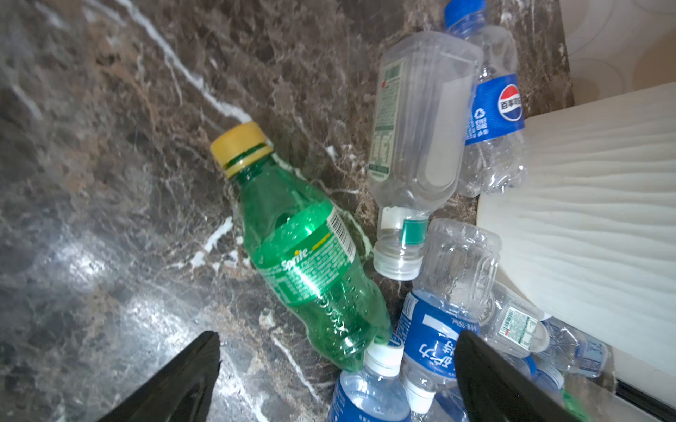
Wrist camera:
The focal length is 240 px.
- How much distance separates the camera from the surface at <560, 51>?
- Approximately 30.3 centimetres
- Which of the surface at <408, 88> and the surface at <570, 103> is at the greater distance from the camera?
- The surface at <570, 103>
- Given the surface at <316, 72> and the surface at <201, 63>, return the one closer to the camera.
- The surface at <201, 63>
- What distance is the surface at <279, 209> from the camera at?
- Approximately 13.4 centimetres
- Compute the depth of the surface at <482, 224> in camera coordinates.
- Approximately 26.7 centimetres
